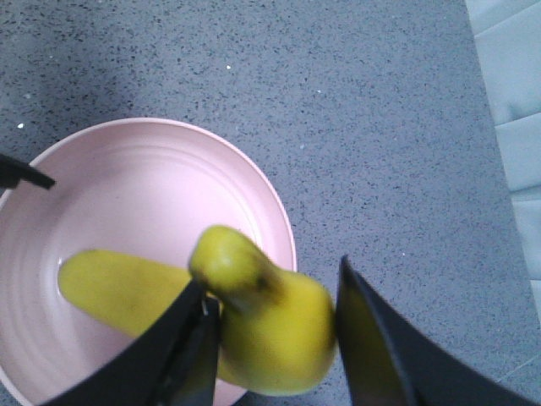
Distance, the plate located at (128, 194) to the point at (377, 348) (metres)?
0.232
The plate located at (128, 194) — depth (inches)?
11.0
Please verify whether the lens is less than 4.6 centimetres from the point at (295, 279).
No
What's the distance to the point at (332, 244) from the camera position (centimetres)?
36.6
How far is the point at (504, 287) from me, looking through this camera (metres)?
0.480
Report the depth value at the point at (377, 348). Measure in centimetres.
7.9
